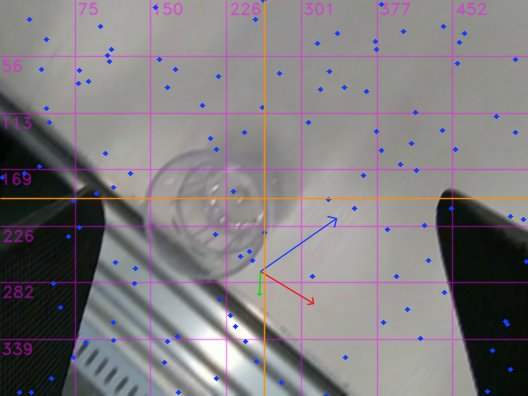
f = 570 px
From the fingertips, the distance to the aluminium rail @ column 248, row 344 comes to 33cm.
